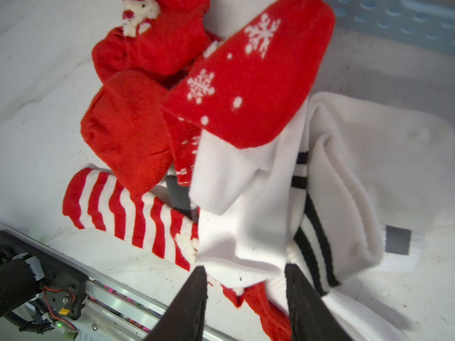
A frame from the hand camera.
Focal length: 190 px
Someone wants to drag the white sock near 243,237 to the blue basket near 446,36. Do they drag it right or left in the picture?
right
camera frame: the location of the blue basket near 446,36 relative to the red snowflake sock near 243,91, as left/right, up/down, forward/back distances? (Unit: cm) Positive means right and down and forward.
(+12.4, -4.0, +2.2)
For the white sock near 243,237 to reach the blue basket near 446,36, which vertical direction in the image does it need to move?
up
